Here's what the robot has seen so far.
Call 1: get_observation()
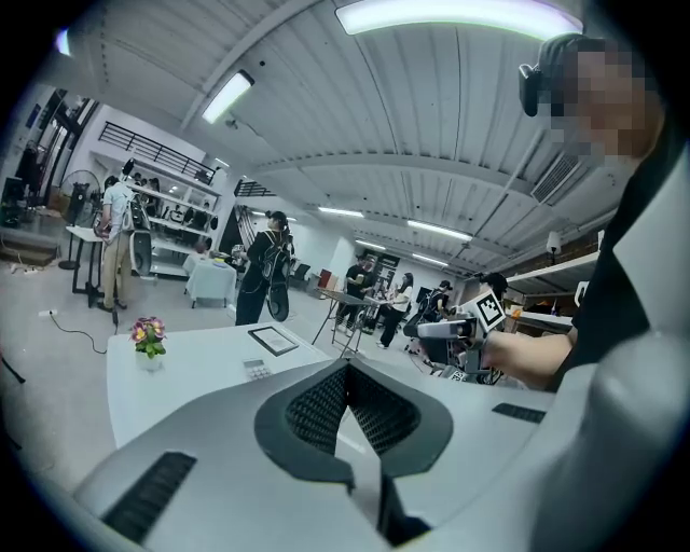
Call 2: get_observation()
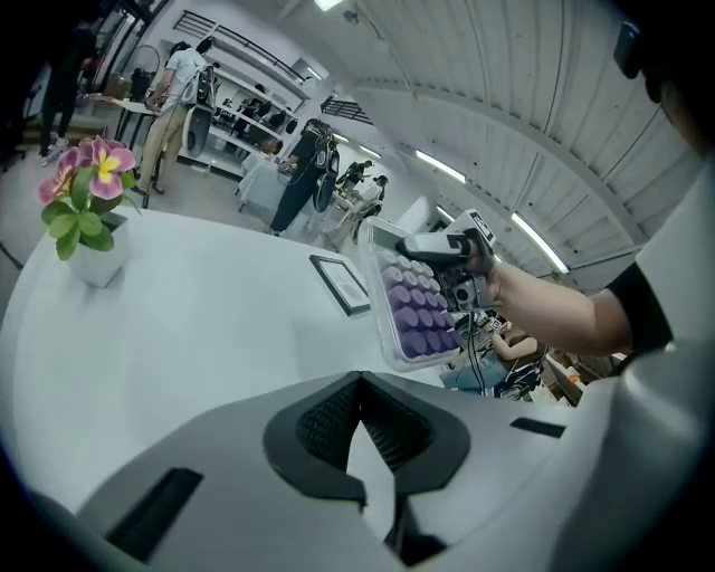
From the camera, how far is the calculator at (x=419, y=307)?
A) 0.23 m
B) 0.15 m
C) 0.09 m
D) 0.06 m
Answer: B
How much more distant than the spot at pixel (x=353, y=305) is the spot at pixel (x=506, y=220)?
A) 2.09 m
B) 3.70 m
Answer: A
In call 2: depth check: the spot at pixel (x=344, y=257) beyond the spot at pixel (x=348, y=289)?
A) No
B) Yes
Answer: B
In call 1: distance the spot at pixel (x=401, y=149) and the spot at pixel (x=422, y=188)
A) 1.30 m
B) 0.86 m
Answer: B
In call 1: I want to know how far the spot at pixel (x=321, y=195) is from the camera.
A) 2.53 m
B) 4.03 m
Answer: B
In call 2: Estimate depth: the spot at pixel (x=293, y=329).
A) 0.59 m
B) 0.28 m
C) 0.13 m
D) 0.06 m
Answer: B
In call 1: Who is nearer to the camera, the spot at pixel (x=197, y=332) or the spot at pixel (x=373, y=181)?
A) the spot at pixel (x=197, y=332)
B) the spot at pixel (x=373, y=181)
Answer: A
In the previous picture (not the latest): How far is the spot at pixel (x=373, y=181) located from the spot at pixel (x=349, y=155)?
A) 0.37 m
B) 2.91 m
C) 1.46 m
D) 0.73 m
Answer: D
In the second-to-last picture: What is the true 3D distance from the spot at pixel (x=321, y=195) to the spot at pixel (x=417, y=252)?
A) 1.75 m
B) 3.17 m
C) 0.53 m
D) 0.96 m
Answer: B
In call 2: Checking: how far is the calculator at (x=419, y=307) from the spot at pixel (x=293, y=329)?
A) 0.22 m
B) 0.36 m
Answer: A
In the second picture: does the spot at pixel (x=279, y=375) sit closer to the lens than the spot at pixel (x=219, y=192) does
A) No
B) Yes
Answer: B
